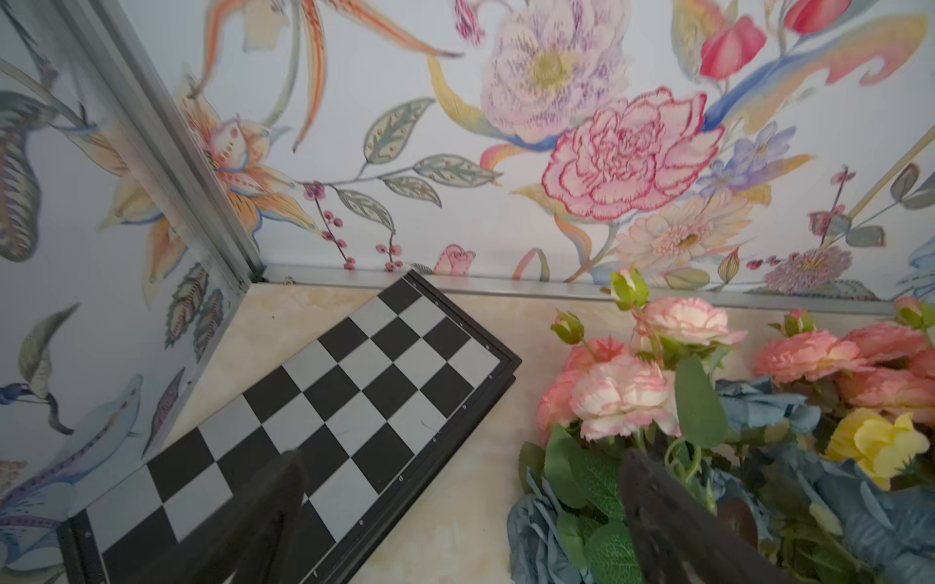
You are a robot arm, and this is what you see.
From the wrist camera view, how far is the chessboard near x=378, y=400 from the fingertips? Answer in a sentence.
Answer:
The chessboard lies roughly 20.4cm from the fingertips.
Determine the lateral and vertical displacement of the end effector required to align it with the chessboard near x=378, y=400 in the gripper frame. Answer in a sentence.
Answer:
In the gripper frame, pointing the fingers straight at the chessboard near x=378, y=400 calls for a shift of 7.3cm to the left and 12.1cm down.
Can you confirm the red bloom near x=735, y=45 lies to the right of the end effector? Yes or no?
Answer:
yes
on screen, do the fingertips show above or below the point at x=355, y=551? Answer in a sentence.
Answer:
The fingertips appear above the point at x=355, y=551 in the 2D image.
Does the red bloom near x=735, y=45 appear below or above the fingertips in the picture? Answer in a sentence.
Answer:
In the picture, the red bloom near x=735, y=45 is above the fingertips.
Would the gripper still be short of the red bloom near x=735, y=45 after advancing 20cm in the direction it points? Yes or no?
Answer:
yes
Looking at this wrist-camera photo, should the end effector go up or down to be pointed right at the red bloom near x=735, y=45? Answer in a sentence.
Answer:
Aiming the end effector at the red bloom near x=735, y=45 requires, in the camera image, a move up.
